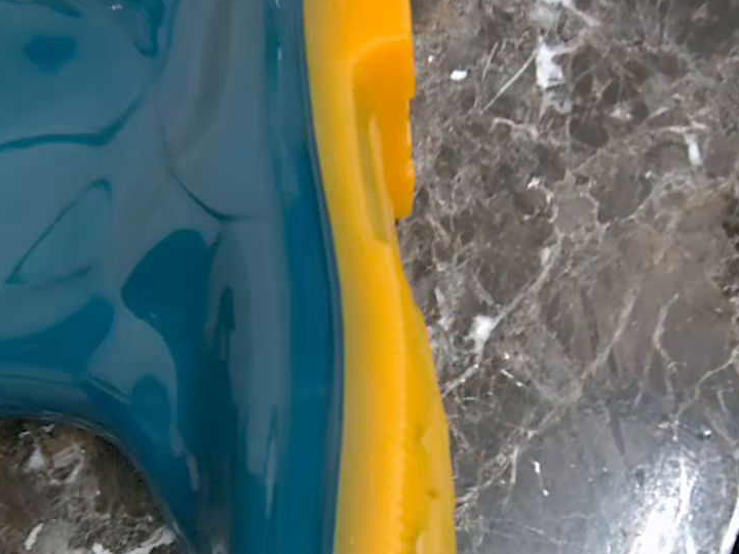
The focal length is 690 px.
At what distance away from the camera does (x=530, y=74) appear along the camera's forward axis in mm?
258

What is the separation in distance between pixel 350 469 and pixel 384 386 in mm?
15

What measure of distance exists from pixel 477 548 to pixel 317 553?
0.090 meters

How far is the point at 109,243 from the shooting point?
0.185 meters

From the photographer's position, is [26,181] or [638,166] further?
[638,166]

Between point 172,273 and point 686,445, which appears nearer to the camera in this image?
point 172,273

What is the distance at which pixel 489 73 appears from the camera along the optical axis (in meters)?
0.258

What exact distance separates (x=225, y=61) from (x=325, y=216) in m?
0.065

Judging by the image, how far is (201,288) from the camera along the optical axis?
162 mm

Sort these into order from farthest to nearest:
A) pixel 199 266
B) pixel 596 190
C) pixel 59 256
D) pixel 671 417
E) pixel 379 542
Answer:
pixel 596 190, pixel 671 417, pixel 59 256, pixel 199 266, pixel 379 542

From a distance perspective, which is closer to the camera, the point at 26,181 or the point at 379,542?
the point at 379,542

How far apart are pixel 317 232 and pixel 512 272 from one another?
0.326 feet

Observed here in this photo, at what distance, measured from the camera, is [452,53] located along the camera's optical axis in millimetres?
261

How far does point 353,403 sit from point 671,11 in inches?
8.40

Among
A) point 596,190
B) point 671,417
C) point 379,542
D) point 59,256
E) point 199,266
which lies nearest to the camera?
point 379,542

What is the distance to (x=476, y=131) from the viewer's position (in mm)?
247

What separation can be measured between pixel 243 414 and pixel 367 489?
0.029m

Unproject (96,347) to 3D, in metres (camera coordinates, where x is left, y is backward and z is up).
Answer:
(0.072, -0.175, -0.018)

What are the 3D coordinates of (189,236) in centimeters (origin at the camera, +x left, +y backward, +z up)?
(4.4, -16.8, 0.8)

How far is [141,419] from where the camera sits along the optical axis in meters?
0.165

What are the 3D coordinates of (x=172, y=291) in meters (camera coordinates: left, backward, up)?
(0.049, -0.169, -0.004)

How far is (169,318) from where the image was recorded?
16.8 centimetres

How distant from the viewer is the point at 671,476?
199 mm
